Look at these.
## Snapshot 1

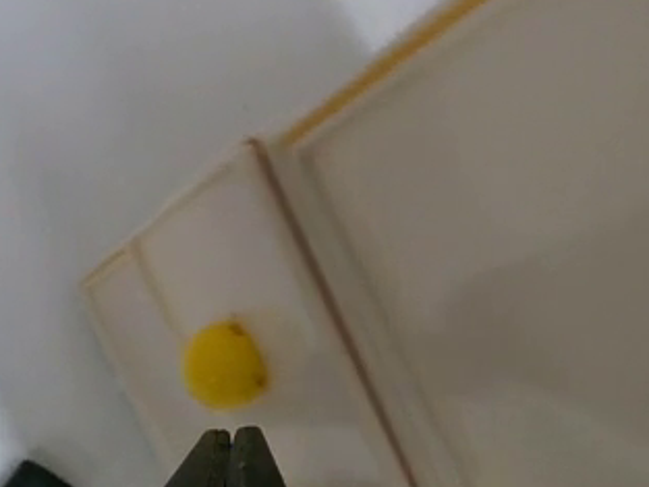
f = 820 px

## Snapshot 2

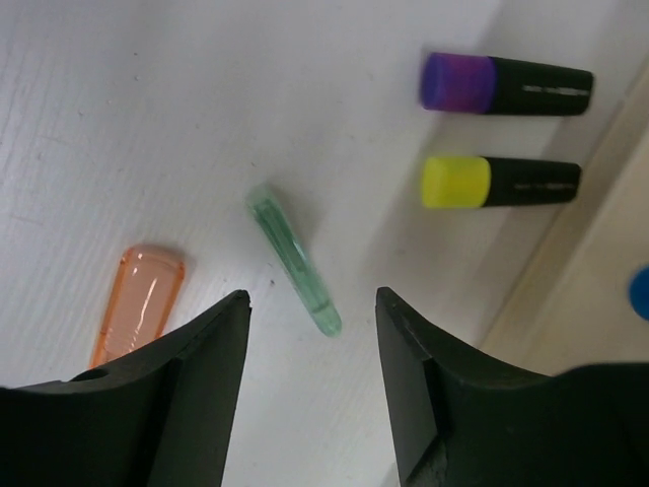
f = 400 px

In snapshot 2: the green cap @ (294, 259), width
Around 1.3 cm
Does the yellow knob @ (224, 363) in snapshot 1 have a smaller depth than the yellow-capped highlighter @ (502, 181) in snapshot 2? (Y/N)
Y
